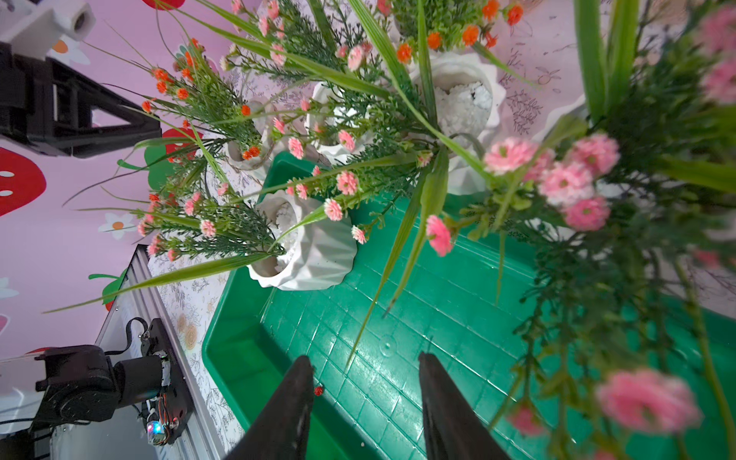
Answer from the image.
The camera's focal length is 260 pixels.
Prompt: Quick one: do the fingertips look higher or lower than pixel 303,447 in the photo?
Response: Higher.

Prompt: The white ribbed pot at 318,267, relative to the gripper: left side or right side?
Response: left

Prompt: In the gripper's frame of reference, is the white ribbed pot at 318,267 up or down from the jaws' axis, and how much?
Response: Down: 2.1 in.

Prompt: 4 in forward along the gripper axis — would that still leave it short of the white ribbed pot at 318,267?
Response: Yep.

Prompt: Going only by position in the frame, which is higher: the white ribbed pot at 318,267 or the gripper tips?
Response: The white ribbed pot at 318,267.

